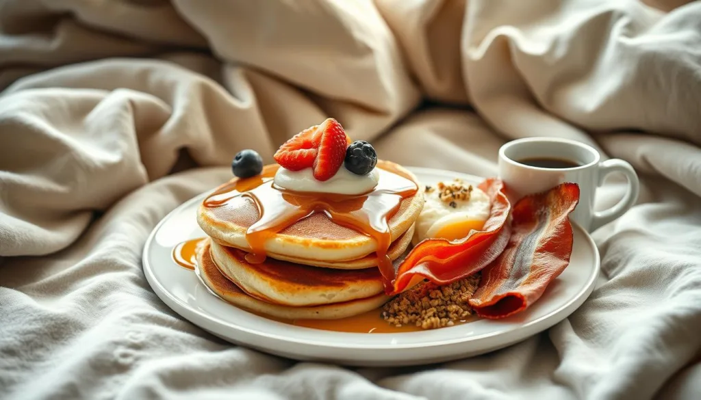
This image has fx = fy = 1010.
Q: How far does the poached egg at <452, 211> lie from the point of view of this shot? I need it in centimeters.
A: 64.6
Q: what is distance between the strawberry at <330, 149> and the white plate at <357, 343>
I need it in centimeters.
A: 12.5
Q: Depth estimate for the strawberry at <330, 149>, please. I need it in centimeters.
A: 60.2
Q: How far off is the poached egg at <452, 211> from pixel <566, 283>? I need it in centimeters.
A: 9.3
Q: I want to know how far the white coffee mug at <555, 176> is from the pancake at <307, 230>. I need it in centimeters.
A: 17.6
Q: Which has the larger distance to the camera, the white plate at <357, 343> or the white coffee mug at <555, 176>?
A: white coffee mug
Q: If I'm looking through this camera, how far away is the pancake at <307, 230>? I need it in centimeters.
A: 57.9
